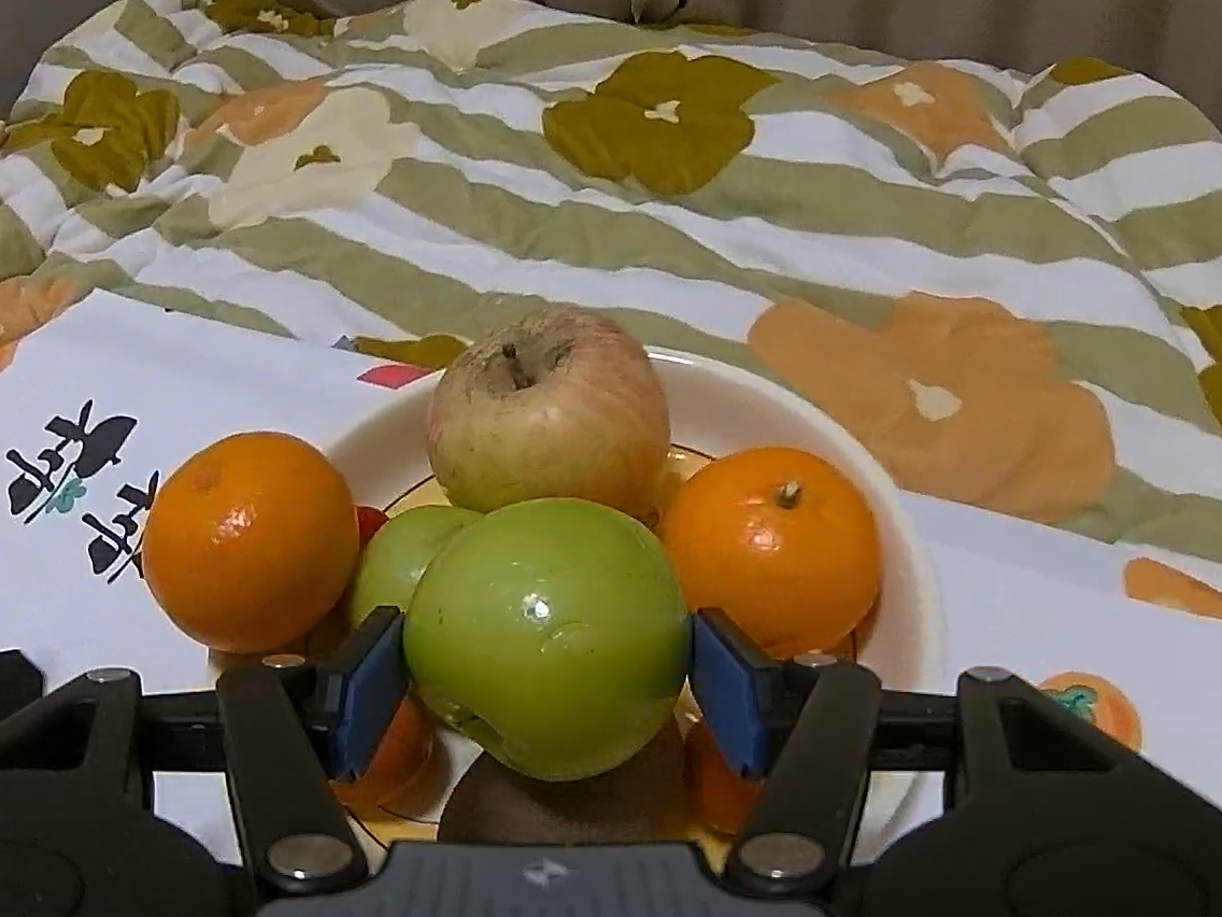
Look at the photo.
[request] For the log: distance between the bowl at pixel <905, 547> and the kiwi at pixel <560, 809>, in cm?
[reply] Approx. 11.6 centimetres.
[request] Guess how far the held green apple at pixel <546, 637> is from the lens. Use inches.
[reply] Approx. 4.6 inches.
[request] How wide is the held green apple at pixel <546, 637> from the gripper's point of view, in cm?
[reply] Approx. 4.7 centimetres.
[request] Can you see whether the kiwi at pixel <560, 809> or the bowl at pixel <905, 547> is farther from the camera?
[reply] The bowl.
